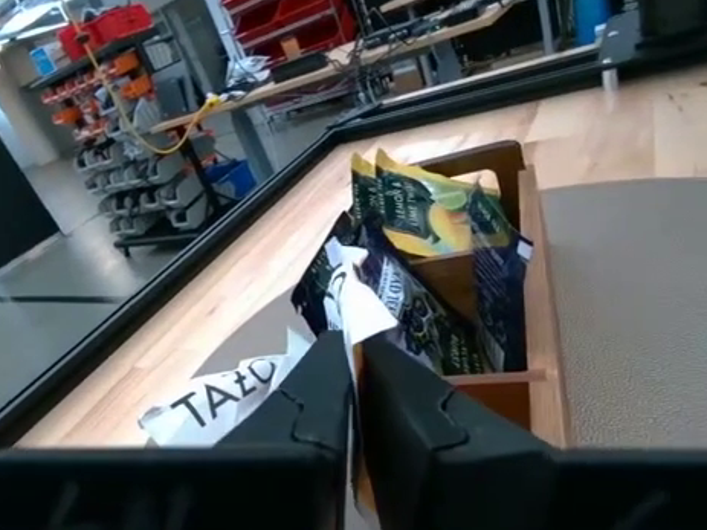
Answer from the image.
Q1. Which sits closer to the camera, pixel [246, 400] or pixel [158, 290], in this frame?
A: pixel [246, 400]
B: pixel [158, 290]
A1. A

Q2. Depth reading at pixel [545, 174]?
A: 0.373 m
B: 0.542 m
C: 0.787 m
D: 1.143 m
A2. A

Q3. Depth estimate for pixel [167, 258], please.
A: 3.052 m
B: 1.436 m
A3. A

